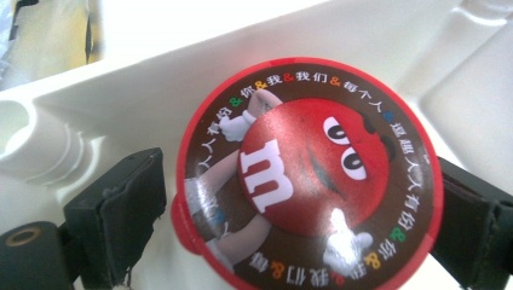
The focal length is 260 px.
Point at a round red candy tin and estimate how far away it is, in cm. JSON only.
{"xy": [306, 208], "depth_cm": 5.7}
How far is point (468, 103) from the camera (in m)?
0.130
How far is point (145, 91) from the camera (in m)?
0.077
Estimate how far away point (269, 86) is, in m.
0.071
